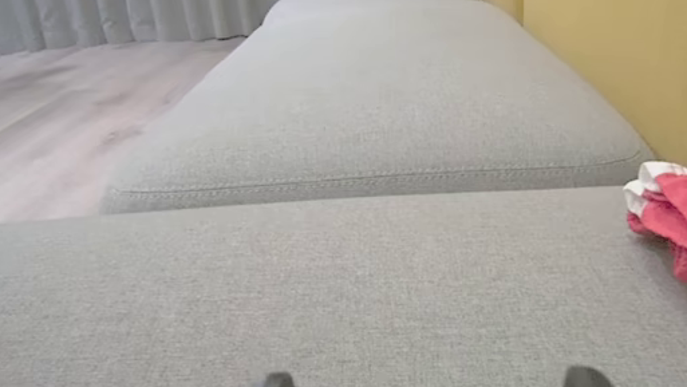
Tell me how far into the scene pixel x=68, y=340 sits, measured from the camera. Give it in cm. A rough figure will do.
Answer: Roughly 29 cm.
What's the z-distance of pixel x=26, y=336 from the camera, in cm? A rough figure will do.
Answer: Roughly 30 cm.
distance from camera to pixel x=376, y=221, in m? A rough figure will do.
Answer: Roughly 0.40 m.
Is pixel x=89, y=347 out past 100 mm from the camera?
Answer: Yes.
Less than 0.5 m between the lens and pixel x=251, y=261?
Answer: Yes.
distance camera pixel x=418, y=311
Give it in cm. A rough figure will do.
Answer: Roughly 29 cm.
